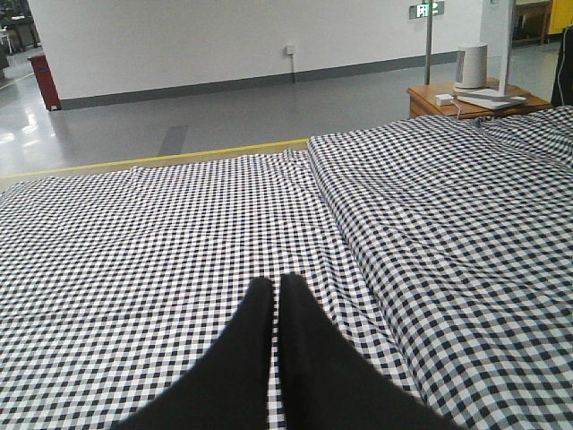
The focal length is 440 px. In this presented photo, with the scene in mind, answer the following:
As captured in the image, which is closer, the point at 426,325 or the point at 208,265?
the point at 426,325

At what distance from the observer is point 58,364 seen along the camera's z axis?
2.402 ft

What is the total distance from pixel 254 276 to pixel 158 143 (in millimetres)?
2744

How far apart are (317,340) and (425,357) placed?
0.57m

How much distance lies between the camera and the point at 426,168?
3.540 feet

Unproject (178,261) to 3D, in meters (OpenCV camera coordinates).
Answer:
(-0.215, 0.143, 0.963)

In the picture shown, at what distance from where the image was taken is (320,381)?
7.6 centimetres

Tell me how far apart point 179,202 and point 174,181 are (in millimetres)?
172

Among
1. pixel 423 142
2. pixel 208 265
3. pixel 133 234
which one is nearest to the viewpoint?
pixel 208 265

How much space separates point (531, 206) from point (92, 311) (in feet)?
2.78

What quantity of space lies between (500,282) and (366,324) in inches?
8.36

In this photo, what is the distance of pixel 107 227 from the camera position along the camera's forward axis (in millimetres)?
1152

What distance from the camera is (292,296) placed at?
10.7cm

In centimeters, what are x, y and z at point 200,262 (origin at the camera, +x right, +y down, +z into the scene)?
(-16.4, 14.3, 95.0)

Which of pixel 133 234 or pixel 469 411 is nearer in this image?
pixel 469 411

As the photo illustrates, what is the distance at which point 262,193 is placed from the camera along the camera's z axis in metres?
1.23

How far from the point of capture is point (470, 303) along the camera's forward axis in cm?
63.6

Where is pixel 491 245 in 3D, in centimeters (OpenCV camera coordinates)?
(36.2, 8.4, 75.7)

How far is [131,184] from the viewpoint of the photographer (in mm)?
1395

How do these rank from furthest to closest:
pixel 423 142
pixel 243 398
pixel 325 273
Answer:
pixel 423 142, pixel 325 273, pixel 243 398

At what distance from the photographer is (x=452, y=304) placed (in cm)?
64.0

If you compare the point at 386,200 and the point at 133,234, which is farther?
the point at 133,234

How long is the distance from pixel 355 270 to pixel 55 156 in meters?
3.22
